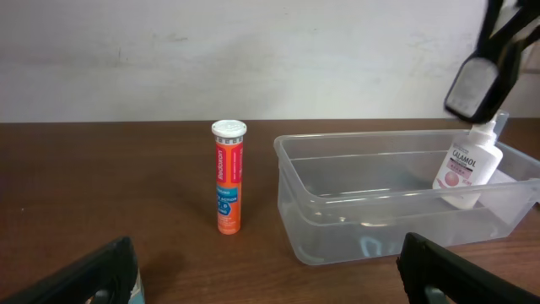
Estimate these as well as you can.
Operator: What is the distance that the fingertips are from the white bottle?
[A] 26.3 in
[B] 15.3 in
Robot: [B] 15.3 in
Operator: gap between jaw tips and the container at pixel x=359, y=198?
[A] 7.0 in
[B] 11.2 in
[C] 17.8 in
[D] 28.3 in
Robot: [A] 7.0 in
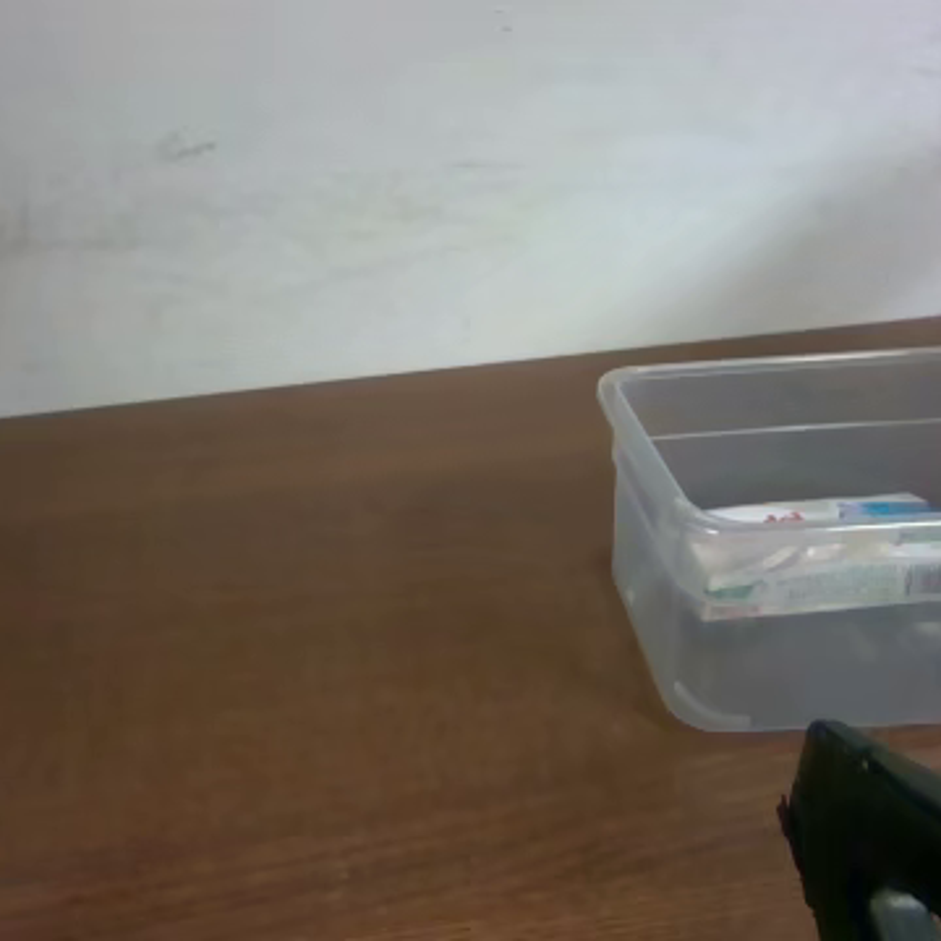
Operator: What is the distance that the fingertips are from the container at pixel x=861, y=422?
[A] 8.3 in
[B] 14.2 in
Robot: [B] 14.2 in
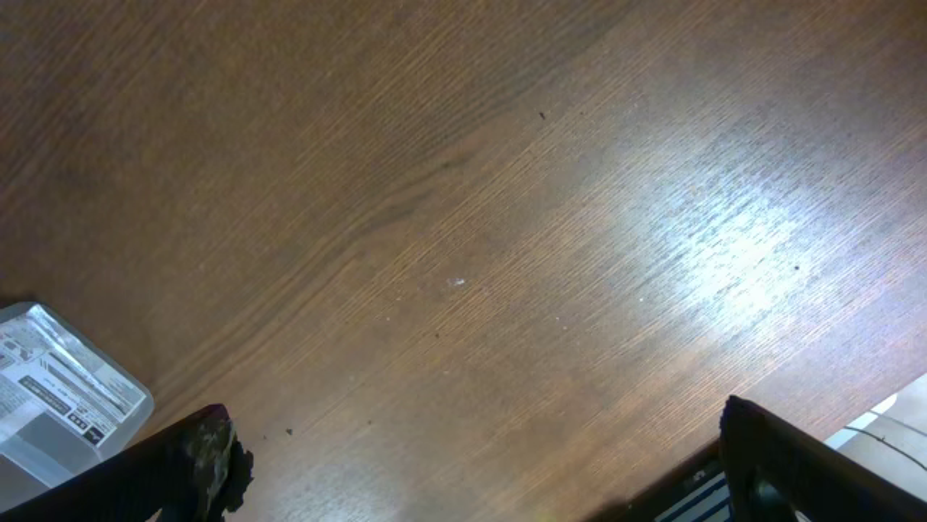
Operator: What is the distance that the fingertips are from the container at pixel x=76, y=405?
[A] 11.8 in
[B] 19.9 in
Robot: [A] 11.8 in
